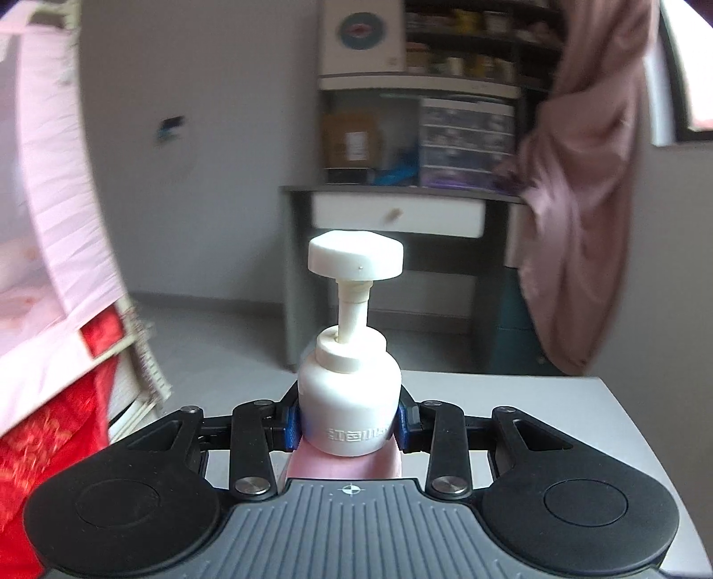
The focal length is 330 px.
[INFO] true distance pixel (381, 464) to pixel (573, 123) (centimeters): 125.4
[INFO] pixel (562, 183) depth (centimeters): 94.6
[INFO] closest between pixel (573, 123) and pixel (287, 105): pixel (573, 123)
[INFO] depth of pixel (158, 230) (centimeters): 187.6
